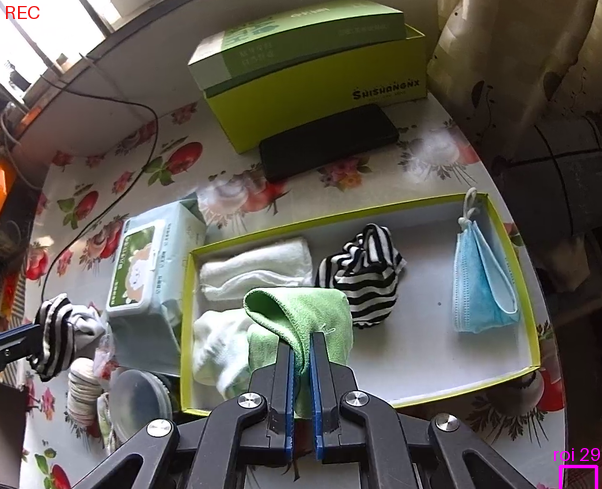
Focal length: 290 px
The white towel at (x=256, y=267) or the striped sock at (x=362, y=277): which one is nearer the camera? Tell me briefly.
Going with the striped sock.
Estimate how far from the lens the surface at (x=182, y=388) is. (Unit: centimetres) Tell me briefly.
Looks like 20 centimetres.
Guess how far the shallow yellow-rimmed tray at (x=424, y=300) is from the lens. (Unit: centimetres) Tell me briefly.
Close to 22 centimetres.
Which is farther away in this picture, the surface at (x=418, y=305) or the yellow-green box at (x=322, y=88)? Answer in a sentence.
The farther one is the yellow-green box at (x=322, y=88).
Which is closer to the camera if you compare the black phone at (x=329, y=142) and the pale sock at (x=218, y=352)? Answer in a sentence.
The pale sock is closer.
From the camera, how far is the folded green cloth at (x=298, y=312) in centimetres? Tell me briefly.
Maybe 13 centimetres.
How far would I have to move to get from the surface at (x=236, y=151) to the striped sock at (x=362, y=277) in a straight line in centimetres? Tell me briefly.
About 27 centimetres apart.
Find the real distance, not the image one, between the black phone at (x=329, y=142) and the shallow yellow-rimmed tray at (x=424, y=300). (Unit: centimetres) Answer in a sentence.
My estimate is 21 centimetres.
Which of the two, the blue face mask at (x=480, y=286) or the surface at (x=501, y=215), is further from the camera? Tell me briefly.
the surface at (x=501, y=215)
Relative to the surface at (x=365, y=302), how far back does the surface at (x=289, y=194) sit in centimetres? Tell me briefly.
Around 11 centimetres, I think.
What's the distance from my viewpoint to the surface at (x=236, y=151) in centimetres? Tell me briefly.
Maybe 38 centimetres.
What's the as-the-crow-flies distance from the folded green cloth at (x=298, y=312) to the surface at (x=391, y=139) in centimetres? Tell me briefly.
About 26 centimetres apart.
